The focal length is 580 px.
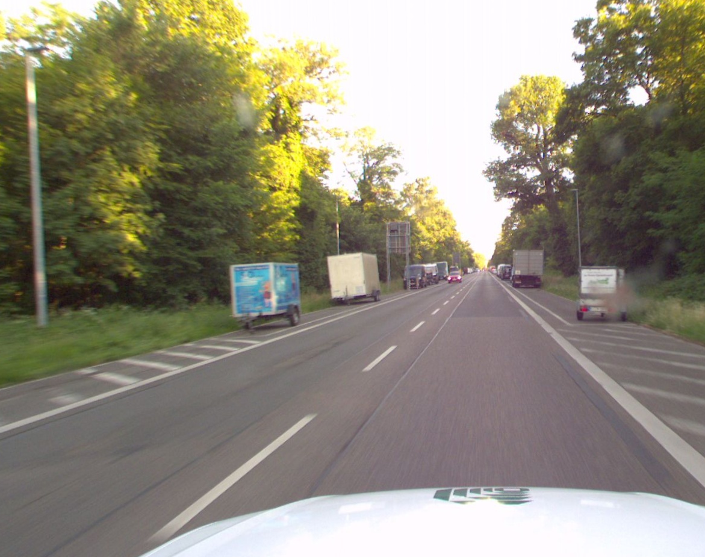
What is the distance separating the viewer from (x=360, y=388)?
26.8 ft

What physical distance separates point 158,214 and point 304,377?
2112cm

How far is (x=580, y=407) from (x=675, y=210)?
76.9 ft

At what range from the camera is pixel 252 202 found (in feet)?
104

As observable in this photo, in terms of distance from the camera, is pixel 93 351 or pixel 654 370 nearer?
pixel 654 370

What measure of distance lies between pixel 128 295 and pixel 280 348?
1641cm

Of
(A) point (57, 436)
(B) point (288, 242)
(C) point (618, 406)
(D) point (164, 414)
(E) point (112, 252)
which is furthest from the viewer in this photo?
(B) point (288, 242)

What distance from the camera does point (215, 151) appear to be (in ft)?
97.3

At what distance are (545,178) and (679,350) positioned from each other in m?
59.0

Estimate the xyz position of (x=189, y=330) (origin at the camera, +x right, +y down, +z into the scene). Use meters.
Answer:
(-4.36, 1.44, 17.86)

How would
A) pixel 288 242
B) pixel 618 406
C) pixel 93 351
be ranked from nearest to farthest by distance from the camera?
pixel 618 406 < pixel 93 351 < pixel 288 242

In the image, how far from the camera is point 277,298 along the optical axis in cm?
1927

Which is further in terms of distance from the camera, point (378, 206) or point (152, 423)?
point (378, 206)

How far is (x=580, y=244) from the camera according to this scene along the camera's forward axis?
4953 centimetres

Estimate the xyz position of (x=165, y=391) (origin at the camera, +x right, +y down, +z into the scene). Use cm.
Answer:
(-257, 161, 927)

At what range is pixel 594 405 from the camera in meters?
6.24

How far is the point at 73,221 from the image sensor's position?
74.9 ft

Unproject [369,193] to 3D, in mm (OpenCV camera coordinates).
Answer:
(2951, -11405, 80225)

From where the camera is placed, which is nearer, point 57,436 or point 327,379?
point 57,436

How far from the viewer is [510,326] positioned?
1544 cm

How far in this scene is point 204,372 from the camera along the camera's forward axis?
36.0ft

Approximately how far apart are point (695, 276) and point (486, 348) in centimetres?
1764

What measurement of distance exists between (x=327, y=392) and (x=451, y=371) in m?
2.05
